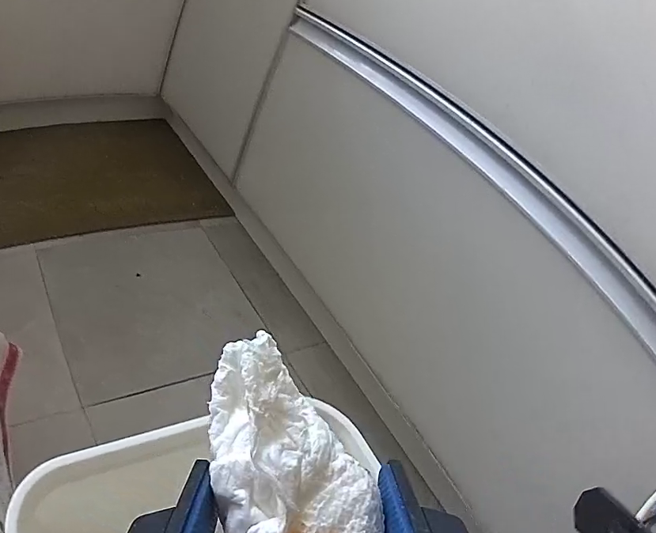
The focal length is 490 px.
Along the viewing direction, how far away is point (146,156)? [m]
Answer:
0.937 m
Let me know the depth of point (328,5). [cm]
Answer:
57.9 cm
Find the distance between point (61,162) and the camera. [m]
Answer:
0.826 m
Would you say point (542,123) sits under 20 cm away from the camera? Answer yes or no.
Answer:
no
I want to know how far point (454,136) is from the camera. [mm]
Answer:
470 mm
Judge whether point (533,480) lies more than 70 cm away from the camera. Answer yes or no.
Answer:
no
